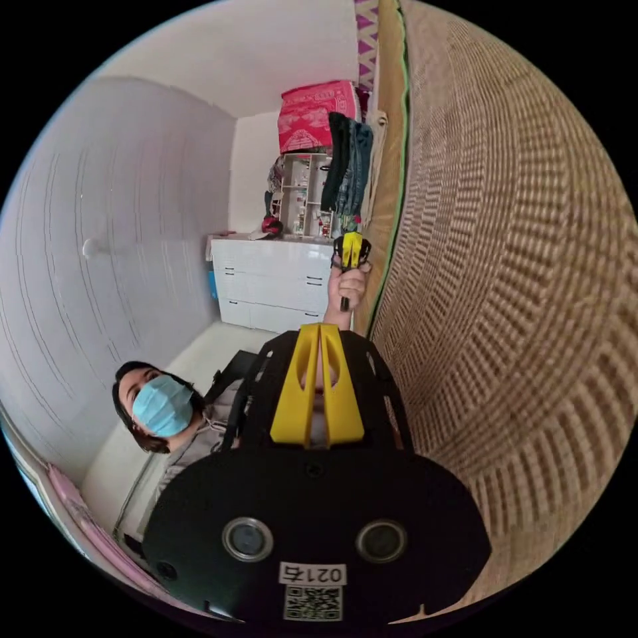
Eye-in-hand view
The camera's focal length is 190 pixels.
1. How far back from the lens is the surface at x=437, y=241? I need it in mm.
Estimated at 229 mm.
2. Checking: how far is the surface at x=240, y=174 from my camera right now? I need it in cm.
Approximately 242.9 cm.
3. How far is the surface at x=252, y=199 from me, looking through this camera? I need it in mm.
About 2640 mm from the camera.
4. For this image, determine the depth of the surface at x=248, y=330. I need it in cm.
The surface at x=248, y=330 sits about 299.0 cm away.
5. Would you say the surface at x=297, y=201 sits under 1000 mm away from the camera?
No.
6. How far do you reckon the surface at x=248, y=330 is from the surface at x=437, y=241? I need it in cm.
It comes to 309.8 cm.
